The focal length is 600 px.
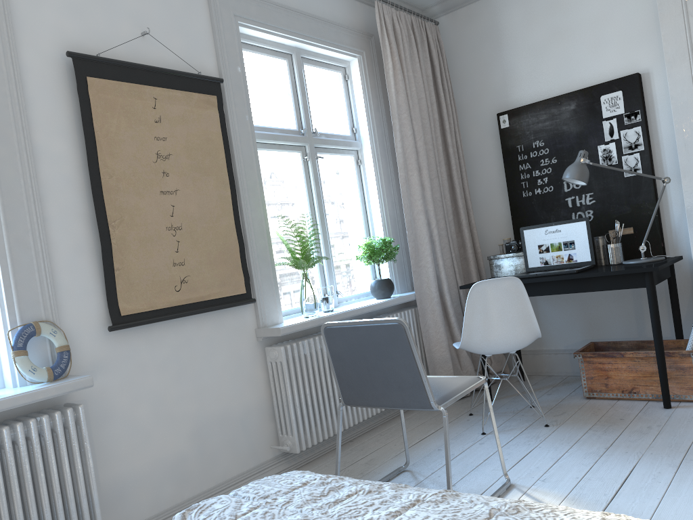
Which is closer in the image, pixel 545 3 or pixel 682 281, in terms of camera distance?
pixel 682 281

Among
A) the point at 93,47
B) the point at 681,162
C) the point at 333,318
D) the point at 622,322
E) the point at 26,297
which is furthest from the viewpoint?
the point at 622,322

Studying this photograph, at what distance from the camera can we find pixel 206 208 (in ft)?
9.35

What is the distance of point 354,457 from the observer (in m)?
3.15

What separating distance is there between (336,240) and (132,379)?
5.50ft

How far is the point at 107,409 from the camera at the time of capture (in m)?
2.42

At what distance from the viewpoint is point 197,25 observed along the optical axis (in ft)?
9.76

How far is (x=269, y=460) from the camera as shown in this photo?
3031mm

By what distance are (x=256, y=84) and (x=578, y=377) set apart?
2.85 meters

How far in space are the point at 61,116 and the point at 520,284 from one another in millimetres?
2279

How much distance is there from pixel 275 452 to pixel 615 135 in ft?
9.34

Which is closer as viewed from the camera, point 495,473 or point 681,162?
point 495,473

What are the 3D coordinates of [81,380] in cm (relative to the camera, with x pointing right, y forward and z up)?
(-95, 216, -40)

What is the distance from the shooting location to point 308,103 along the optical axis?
3707mm

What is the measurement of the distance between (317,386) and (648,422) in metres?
1.69

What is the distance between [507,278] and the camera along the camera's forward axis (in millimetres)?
3088

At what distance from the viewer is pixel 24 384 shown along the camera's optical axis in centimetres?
217

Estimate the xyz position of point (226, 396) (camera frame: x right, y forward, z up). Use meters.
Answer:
(-0.58, 2.88, -0.60)

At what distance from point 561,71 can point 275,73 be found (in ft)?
6.38

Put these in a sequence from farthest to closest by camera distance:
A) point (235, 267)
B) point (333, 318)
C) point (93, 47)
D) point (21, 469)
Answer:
point (333, 318) → point (235, 267) → point (93, 47) → point (21, 469)

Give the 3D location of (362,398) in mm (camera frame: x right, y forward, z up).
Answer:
(64, 2409, -511)

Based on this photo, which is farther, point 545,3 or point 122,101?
point 545,3

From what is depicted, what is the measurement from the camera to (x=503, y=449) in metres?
2.93
